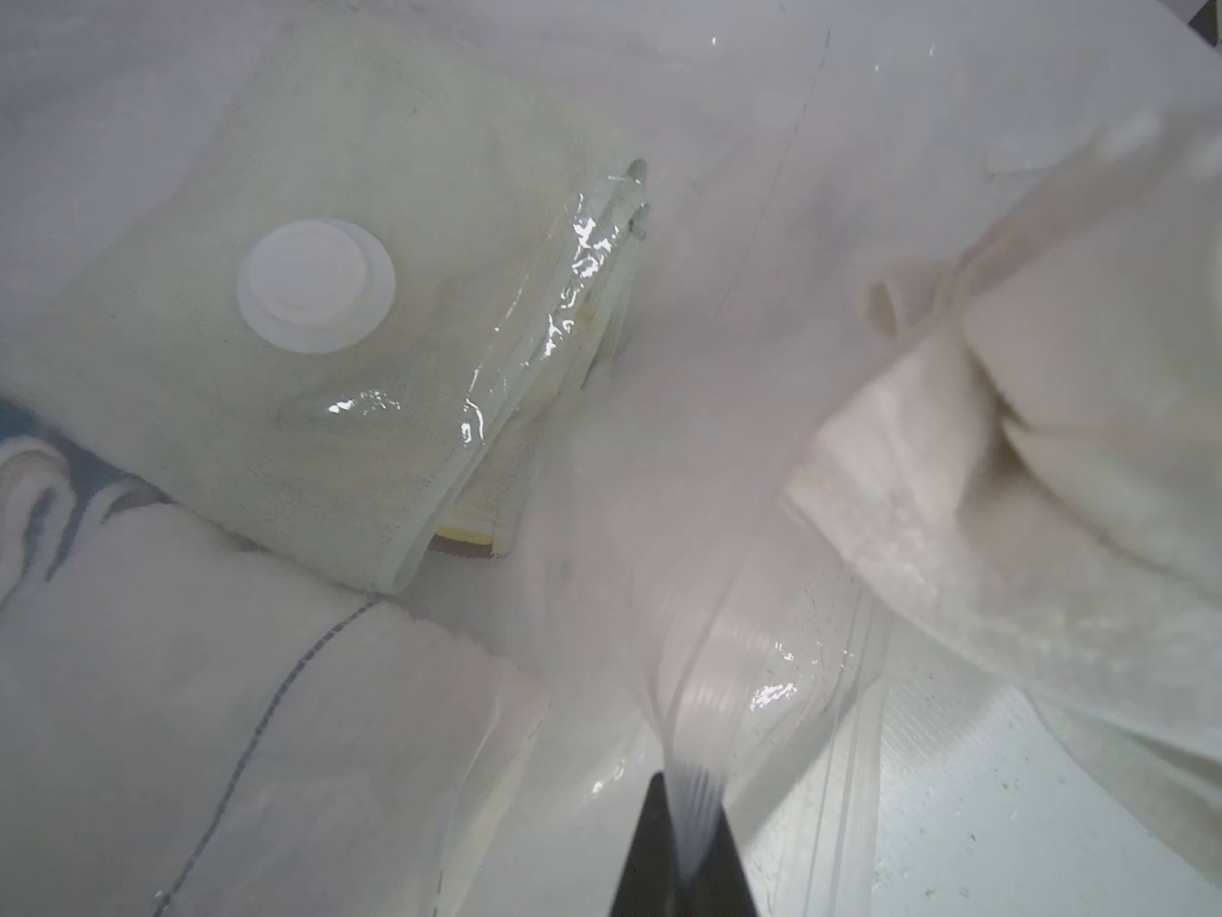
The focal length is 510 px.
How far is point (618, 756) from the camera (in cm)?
21.6
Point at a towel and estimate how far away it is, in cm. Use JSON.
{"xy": [323, 453], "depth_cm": 20.1}
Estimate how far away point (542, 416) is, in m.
0.23
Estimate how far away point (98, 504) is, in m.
0.19
